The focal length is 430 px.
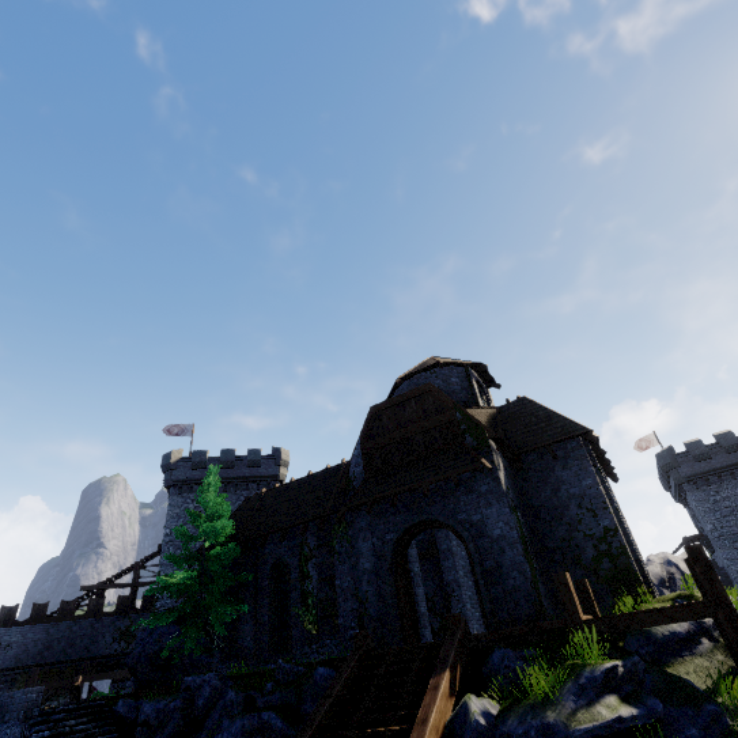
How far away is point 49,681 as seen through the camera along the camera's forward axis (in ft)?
111

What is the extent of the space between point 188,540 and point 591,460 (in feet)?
61.4

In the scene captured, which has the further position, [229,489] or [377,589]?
[229,489]

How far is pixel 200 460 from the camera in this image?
42.2m

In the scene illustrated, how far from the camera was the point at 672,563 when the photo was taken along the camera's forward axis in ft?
67.6

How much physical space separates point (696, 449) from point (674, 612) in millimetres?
39566

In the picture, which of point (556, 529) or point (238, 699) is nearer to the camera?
point (238, 699)

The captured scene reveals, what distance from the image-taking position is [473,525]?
15.1 m

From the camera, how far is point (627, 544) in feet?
50.9

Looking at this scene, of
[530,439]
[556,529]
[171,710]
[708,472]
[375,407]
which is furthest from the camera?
[708,472]

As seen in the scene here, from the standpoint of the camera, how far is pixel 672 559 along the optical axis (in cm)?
2085

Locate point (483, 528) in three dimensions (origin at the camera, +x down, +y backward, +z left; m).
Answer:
(5.45, -14.91, -3.89)

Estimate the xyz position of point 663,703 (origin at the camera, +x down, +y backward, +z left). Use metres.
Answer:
(6.57, -8.66, -5.78)

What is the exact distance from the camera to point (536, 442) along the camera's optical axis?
17.7m

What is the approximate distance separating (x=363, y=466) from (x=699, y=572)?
1162 centimetres

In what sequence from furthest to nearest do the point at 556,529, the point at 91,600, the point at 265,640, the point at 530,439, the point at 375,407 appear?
the point at 91,600
the point at 265,640
the point at 375,407
the point at 530,439
the point at 556,529

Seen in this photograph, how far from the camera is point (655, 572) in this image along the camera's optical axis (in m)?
19.6

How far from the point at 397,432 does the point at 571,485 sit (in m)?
6.97

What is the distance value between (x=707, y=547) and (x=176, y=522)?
50.4 meters

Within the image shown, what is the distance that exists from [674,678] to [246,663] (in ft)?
59.6

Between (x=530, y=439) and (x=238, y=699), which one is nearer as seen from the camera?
(x=238, y=699)

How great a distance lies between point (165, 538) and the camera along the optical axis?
127 ft

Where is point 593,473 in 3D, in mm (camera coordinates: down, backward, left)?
(4023, -16467, -8501)
